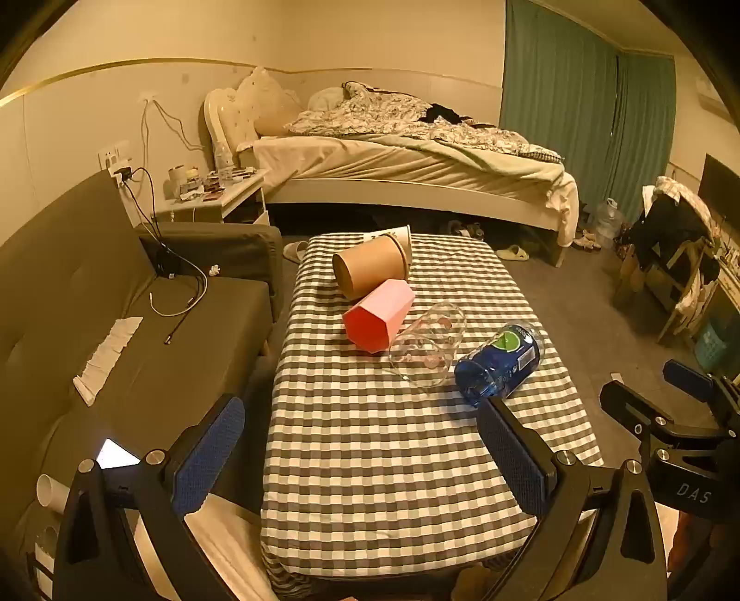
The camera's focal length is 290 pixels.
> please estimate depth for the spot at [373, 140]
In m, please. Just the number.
1.25
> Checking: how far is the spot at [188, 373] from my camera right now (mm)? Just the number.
562
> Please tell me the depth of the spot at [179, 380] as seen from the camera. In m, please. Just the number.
0.55
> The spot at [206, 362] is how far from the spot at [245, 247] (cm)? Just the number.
37
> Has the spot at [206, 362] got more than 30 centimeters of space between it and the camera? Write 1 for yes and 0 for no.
1
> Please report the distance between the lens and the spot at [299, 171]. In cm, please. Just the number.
133
